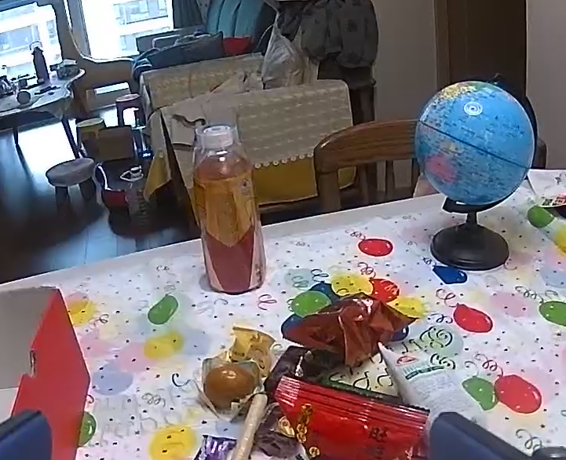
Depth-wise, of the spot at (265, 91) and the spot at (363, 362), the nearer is the spot at (363, 362).
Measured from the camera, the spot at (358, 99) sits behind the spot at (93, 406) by 178.6 cm.
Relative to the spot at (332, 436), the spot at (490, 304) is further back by 21.8 cm.
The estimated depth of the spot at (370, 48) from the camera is 224.2 cm.
